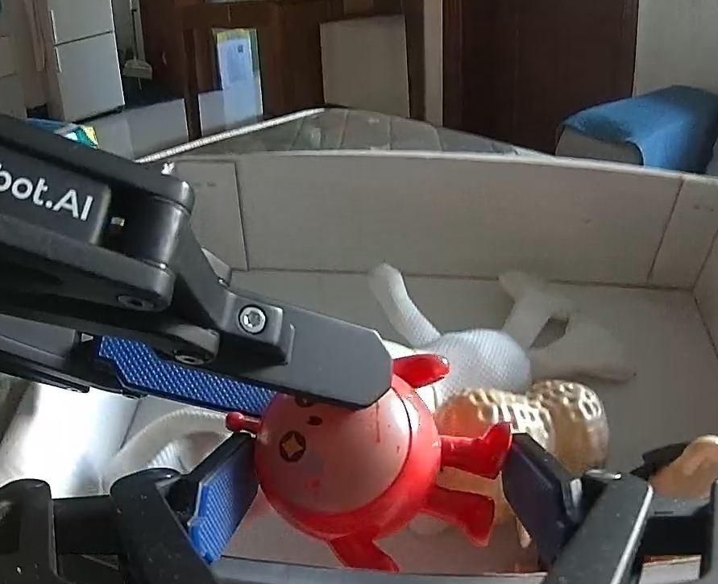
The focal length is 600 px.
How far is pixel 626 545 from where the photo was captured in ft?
0.223

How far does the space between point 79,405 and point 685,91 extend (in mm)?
1712

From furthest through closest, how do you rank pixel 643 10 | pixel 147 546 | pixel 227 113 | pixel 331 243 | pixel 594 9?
pixel 227 113
pixel 594 9
pixel 643 10
pixel 331 243
pixel 147 546

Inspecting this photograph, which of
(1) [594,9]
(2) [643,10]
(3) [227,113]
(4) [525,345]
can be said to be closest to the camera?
(4) [525,345]

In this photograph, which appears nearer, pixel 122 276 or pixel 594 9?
pixel 122 276

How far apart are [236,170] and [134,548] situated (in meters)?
0.221

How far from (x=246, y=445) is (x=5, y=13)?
169.12 inches

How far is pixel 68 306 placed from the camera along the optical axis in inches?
3.57

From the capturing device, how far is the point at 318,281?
298 millimetres

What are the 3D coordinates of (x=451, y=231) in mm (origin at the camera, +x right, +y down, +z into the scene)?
(44, -29, 282)

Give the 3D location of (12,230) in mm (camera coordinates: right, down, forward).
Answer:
(-47, -8, 72)

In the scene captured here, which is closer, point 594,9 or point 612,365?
point 612,365

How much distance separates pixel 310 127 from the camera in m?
0.699

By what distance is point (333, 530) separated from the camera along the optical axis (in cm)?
11.8

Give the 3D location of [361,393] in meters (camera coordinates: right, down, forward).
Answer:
(0.000, 0.021, 0.124)

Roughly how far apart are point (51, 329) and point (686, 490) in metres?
0.185

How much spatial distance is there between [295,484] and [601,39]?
7.511 feet

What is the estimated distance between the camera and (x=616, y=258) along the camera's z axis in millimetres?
279

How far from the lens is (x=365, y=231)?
28.6 cm

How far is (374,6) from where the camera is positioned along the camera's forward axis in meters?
2.195

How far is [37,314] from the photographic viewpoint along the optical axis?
0.303 ft

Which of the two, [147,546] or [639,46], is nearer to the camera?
[147,546]

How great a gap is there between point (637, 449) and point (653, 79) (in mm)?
1875
